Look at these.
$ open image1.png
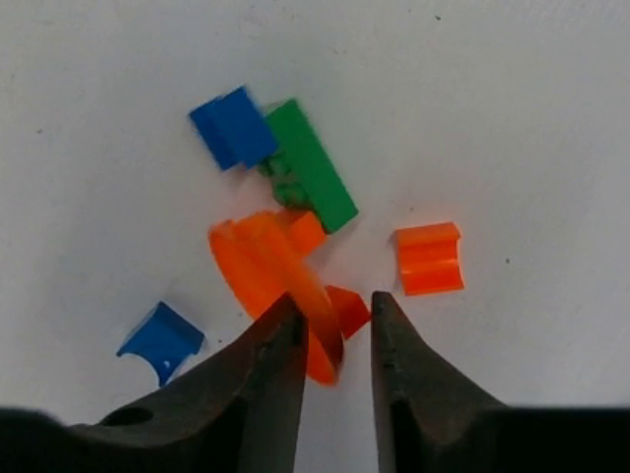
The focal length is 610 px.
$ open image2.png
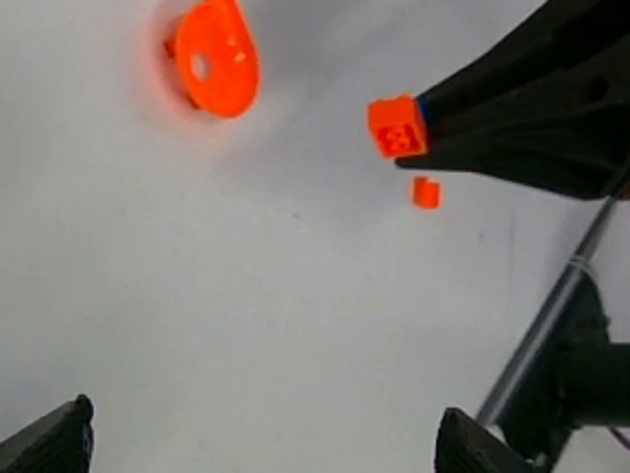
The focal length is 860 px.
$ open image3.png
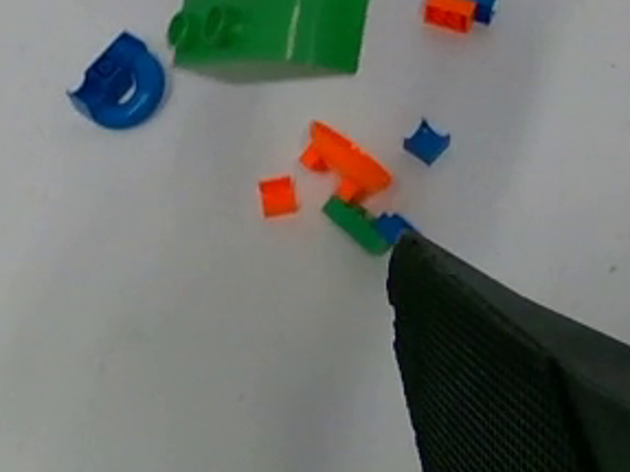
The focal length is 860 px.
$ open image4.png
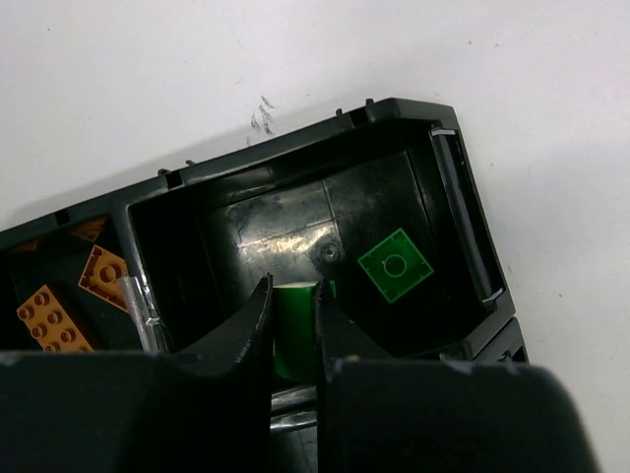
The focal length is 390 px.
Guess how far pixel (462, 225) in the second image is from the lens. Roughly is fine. Roughly 557 millimetres
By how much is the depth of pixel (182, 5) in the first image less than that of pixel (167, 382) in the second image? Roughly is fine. 203 millimetres
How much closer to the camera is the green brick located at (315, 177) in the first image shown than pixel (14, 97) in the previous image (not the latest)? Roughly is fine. 310 millimetres
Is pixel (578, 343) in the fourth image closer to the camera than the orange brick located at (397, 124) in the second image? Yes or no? Yes
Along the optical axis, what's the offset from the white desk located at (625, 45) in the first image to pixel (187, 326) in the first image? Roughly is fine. Roughly 27 millimetres
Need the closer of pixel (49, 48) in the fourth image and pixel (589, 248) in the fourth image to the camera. Pixel (589, 248) in the fourth image
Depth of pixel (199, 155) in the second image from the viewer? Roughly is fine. Roughly 372 millimetres
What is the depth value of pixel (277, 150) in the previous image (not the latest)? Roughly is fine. Roughly 431 millimetres
